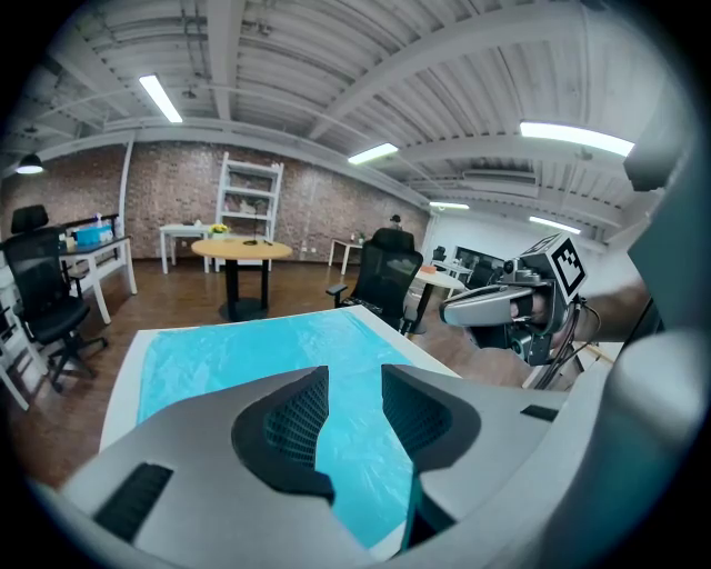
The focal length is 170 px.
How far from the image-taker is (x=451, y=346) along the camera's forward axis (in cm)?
188.2

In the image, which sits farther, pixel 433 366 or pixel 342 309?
pixel 342 309

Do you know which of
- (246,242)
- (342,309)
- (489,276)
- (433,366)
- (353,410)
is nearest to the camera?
(353,410)

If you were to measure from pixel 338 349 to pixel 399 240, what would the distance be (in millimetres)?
1063

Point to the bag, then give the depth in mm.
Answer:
(244, 349), 365 mm

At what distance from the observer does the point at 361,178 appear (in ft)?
13.549

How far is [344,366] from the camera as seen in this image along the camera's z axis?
1.306 feet

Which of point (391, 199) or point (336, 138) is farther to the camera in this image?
point (391, 199)

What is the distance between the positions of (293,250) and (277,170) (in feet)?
5.950

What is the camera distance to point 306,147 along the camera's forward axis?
2887 millimetres

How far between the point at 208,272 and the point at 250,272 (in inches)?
29.92

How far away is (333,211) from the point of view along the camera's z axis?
407.3cm

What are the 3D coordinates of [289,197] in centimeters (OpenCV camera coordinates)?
(-137.0, -184.3, 334.6)

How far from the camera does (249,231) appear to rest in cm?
314.6

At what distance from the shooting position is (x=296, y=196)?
342.0cm

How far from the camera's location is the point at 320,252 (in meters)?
4.274

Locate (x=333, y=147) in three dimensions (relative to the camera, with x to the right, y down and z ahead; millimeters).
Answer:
(-426, -3199, 3373)

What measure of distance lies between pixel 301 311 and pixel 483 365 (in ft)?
7.653
